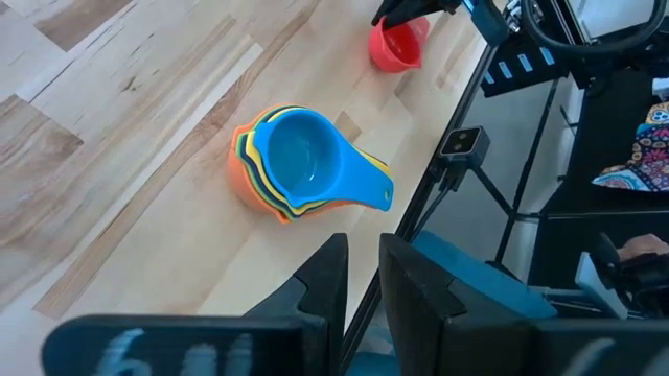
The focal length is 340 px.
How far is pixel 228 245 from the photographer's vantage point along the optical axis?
27.3 centimetres

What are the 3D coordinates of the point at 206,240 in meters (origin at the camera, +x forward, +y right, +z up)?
(0.264, -0.102, -0.039)

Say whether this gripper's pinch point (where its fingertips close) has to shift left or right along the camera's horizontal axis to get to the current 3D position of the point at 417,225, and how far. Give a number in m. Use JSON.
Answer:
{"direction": "right", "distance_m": 0.085}

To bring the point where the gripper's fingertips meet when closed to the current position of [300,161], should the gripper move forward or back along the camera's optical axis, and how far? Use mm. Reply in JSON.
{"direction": "forward", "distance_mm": 155}

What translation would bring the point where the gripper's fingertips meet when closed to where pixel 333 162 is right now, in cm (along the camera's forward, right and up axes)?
(15.3, -1.2, 4.1)

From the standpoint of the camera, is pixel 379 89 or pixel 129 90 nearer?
pixel 129 90

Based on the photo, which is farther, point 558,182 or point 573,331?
point 558,182

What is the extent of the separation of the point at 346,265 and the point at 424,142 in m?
0.360

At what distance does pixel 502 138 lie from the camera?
2073 millimetres

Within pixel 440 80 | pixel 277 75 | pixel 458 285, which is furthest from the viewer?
pixel 440 80

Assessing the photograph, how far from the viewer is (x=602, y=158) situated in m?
2.238

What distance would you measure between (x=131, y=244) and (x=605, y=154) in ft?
9.225

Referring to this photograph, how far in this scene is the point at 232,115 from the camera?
281 millimetres

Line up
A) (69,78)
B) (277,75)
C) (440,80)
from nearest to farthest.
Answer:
(69,78)
(277,75)
(440,80)

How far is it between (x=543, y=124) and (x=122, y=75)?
2.757m

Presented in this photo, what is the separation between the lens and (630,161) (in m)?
2.055

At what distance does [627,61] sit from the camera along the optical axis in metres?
0.640

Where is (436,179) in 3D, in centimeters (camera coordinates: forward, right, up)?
(42.4, 12.5, 1.5)

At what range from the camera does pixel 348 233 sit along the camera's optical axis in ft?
1.126

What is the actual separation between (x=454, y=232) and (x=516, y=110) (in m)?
1.062

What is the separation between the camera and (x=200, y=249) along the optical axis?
0.855 feet

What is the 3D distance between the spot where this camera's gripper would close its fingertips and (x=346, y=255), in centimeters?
2.2

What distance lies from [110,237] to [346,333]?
0.735 ft

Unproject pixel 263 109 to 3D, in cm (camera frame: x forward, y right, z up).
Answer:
(29.8, -6.4, 7.2)

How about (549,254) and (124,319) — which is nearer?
(124,319)

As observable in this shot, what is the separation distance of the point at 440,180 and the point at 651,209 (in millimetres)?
2069

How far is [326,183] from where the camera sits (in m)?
0.259
